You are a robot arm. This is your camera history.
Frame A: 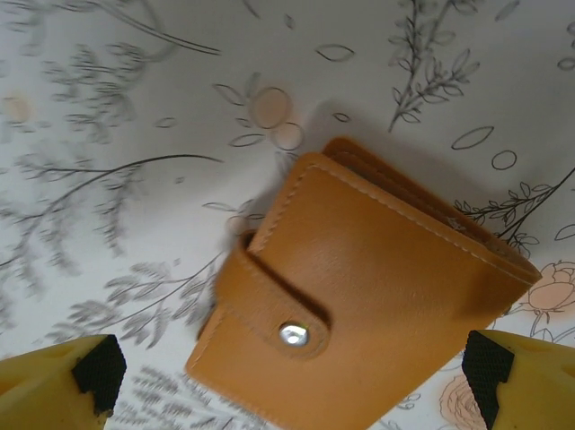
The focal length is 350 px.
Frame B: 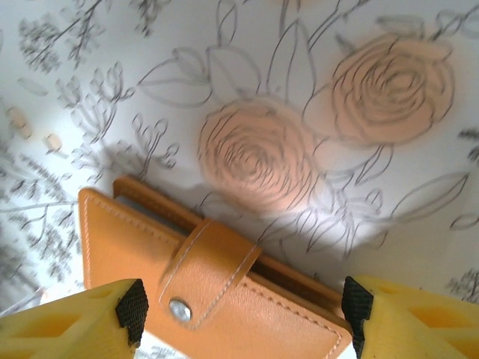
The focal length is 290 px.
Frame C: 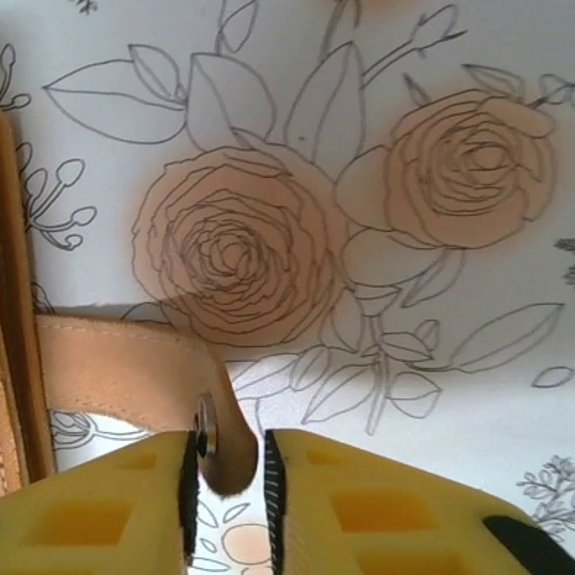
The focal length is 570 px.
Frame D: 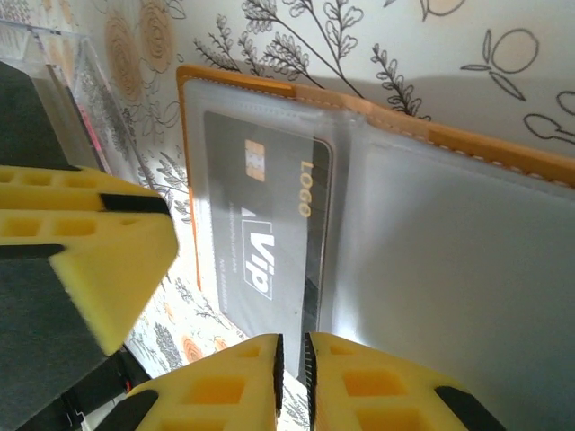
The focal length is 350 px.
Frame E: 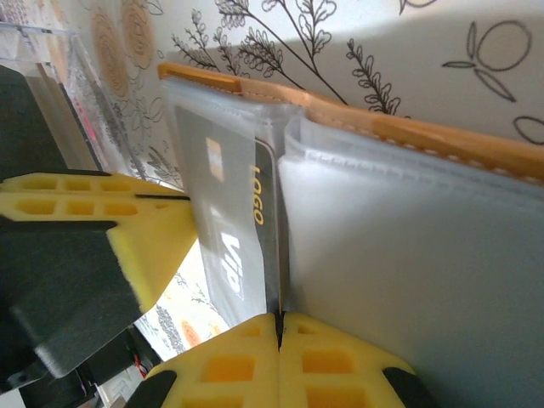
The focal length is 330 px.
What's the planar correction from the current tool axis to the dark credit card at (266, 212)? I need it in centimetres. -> 0.3 cm left and 3.4 cm up.
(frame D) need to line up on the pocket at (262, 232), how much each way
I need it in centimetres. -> 1.0 cm left and 2.2 cm up.
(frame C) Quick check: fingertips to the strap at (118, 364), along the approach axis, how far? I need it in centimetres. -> Around 2.0 cm.
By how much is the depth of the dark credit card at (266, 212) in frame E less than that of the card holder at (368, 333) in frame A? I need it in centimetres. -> 2.6 cm.
